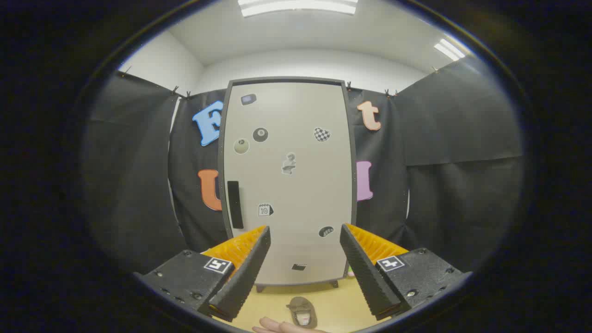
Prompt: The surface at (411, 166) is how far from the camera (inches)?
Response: approx. 34.6 in

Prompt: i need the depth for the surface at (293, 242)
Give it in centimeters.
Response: approx. 37.8 cm

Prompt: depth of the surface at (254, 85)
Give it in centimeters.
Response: approx. 37.2 cm

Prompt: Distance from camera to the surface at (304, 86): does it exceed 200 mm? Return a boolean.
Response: true

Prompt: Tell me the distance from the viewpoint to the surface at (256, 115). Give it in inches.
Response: approx. 14.6 in

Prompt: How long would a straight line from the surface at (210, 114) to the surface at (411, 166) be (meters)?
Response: approx. 1.547 m

